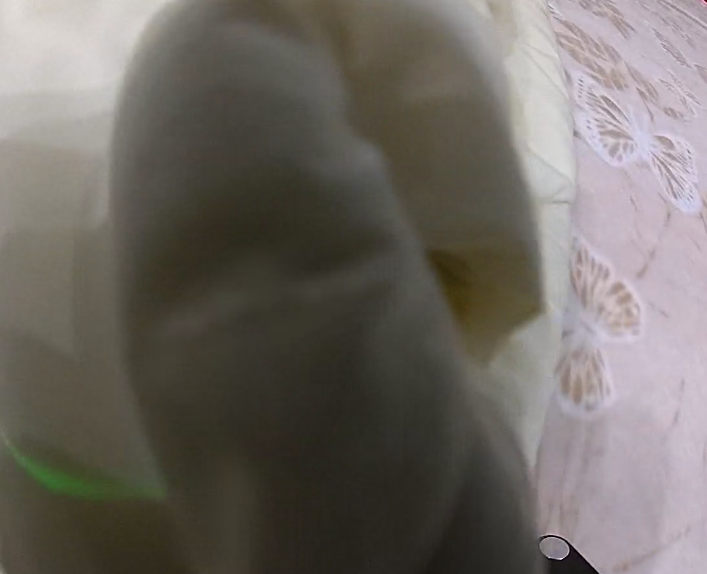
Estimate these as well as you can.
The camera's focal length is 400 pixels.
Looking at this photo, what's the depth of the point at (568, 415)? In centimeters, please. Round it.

Around 12 centimeters.

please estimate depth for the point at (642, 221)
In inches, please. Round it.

The depth is 7 inches.

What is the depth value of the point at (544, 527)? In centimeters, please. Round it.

I'd say 11 centimeters.

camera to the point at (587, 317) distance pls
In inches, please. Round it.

It's about 6 inches away.

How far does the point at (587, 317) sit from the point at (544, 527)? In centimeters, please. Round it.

About 8 centimeters.

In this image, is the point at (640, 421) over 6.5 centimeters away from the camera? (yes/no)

Yes

